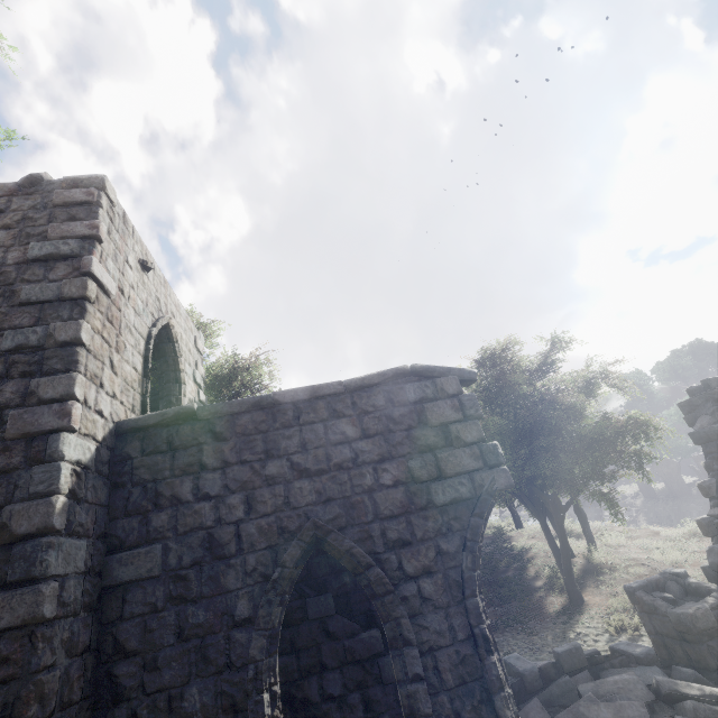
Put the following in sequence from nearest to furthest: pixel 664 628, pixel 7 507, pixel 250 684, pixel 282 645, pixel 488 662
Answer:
pixel 7 507 < pixel 250 684 < pixel 488 662 < pixel 282 645 < pixel 664 628

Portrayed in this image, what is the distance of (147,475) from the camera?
541cm

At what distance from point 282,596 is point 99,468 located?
10.3 ft

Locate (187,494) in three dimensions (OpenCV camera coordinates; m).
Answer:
(-2.54, 2.00, 5.32)

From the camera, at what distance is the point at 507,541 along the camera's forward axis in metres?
21.8

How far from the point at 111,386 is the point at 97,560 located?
98.5 inches

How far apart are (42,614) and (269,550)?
2421 mm

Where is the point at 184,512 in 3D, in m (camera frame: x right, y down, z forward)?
(-2.53, 2.22, 5.21)

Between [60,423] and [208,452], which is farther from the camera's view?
[208,452]

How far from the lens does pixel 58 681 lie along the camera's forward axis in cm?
376

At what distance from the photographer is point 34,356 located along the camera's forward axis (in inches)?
196

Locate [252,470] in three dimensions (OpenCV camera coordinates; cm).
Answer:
(-164, 172, 554)

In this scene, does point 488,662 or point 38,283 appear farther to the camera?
point 38,283

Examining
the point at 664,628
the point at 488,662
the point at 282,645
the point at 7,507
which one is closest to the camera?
the point at 7,507

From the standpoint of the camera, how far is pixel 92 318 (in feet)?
18.2

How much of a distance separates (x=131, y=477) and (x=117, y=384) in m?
1.59

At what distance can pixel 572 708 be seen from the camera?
6.07m

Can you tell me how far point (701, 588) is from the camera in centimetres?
802

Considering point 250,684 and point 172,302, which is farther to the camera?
point 172,302

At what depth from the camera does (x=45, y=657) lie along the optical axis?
11.9ft

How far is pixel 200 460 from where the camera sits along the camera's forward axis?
555cm

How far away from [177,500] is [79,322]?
117 inches

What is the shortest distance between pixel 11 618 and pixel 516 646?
13.2 meters
